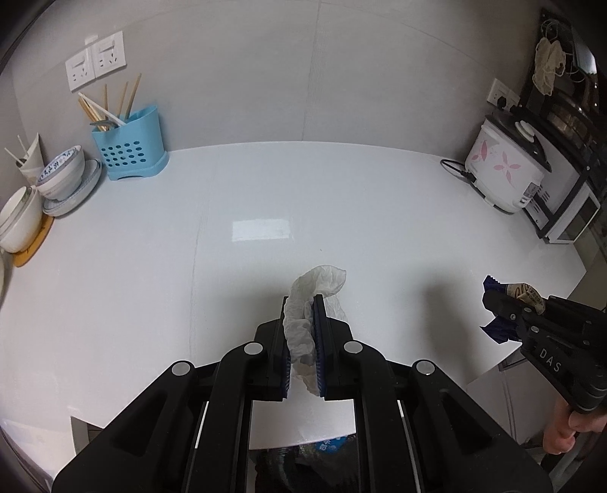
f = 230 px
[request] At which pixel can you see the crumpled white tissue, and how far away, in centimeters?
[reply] <317, 282>, 12.6 cm
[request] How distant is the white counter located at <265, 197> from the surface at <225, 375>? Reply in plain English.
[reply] Roughly 33.7 cm.
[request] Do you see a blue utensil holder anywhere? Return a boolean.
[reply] True
